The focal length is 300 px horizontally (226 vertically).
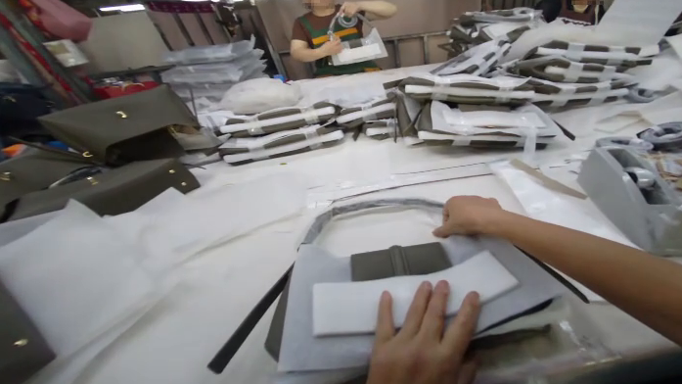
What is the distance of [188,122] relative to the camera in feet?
2.742

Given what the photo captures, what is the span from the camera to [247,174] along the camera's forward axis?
79.6 cm

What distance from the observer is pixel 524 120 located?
0.632 metres

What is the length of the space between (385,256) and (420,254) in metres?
0.048

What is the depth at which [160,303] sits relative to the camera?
0.447m

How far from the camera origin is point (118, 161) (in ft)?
2.924

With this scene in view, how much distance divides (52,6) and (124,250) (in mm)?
1287

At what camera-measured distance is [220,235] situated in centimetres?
58.0

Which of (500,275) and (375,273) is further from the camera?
(375,273)

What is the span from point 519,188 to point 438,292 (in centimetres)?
31.4

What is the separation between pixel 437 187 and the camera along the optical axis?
0.604 m

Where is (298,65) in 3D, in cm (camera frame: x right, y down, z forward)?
(-34.8, -136.6, 234.0)

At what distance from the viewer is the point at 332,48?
4.626 feet

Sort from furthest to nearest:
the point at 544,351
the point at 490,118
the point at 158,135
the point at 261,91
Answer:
the point at 261,91
the point at 158,135
the point at 490,118
the point at 544,351

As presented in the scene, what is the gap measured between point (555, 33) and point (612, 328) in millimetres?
1182

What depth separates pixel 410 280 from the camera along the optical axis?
0.383 m

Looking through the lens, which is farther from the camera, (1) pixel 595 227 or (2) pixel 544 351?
(1) pixel 595 227

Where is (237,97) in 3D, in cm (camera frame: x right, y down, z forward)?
(-37.8, -46.1, 111.1)

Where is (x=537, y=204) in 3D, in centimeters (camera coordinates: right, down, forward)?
(33.7, 3.0, 49.6)

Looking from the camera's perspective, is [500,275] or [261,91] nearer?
[500,275]

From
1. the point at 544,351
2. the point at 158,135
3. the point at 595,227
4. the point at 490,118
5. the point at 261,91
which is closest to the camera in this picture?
the point at 544,351

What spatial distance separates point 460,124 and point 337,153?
330 mm

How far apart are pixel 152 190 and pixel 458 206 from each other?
61.2 centimetres
